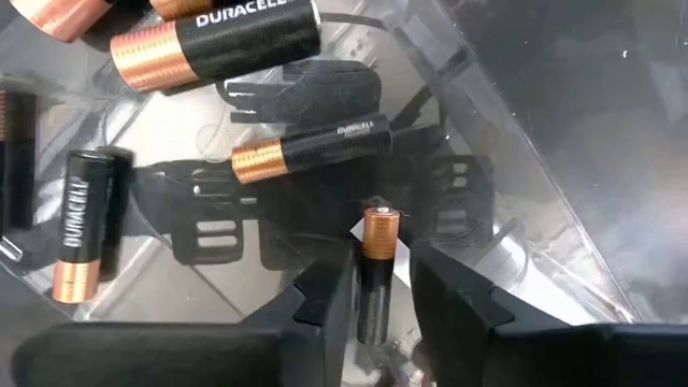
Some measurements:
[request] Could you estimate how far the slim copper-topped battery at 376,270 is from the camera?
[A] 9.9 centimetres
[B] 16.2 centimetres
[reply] [A] 9.9 centimetres
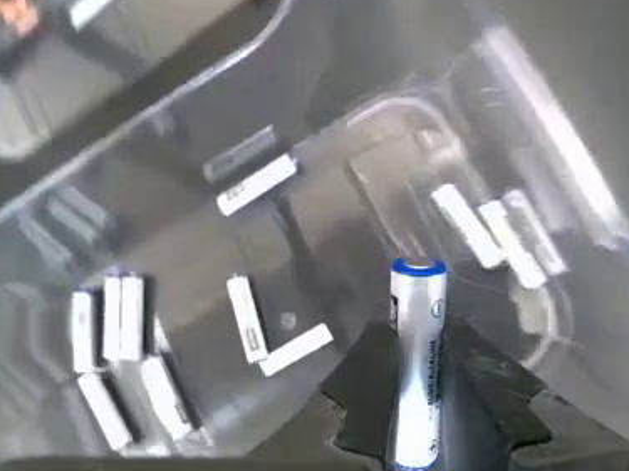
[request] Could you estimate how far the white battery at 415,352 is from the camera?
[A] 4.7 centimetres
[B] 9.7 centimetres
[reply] [B] 9.7 centimetres
